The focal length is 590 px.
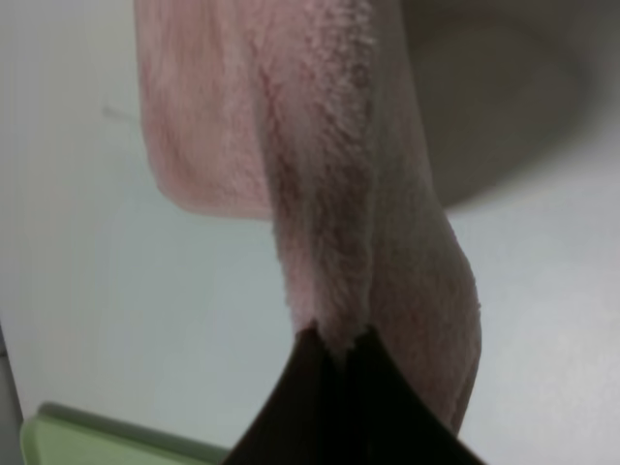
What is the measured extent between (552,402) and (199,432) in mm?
244

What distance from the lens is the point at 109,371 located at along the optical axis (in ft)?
1.487

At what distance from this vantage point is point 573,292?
9.54 inches

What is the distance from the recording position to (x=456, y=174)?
252 mm

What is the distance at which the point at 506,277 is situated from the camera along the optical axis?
257mm

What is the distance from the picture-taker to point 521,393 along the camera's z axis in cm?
26.8

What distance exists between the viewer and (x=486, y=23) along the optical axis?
0.226m

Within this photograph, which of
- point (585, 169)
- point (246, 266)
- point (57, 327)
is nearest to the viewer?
point (585, 169)

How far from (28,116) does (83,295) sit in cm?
13.3

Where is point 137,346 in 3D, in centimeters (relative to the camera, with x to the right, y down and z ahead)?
(-12.3, 8.3, 42.6)

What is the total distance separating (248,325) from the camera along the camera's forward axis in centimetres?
35.4

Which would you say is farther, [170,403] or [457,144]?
[170,403]

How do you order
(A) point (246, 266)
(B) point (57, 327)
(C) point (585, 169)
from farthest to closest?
1. (B) point (57, 327)
2. (A) point (246, 266)
3. (C) point (585, 169)

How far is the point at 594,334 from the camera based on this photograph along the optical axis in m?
0.242

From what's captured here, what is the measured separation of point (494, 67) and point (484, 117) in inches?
0.77

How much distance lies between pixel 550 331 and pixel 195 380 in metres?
0.240

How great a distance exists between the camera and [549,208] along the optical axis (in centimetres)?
23.8

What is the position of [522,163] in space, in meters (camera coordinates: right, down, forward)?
(0.085, -0.027, 0.236)

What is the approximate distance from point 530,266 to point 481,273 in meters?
0.021

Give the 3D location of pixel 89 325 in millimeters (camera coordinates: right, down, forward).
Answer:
(-165, 72, 448)

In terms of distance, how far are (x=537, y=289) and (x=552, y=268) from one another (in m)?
0.012

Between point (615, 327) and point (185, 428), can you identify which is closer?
point (615, 327)

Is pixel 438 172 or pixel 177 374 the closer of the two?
pixel 438 172
